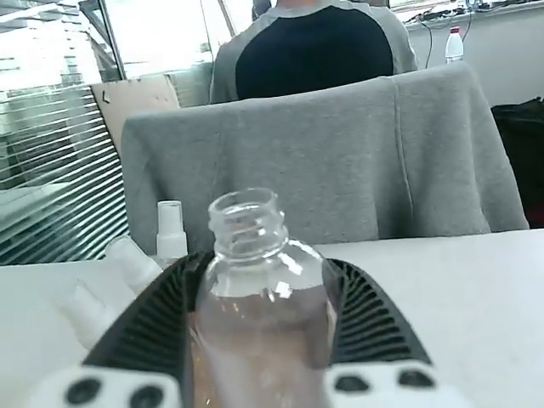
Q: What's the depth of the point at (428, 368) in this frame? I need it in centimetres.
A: 7.8 centimetres
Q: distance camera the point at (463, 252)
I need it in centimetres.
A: 46.5 centimetres
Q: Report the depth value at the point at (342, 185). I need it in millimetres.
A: 495 millimetres
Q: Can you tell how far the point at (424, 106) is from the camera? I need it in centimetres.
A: 45.9 centimetres
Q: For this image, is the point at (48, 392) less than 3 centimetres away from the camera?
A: no
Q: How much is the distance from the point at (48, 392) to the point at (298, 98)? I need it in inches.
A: 17.3 inches
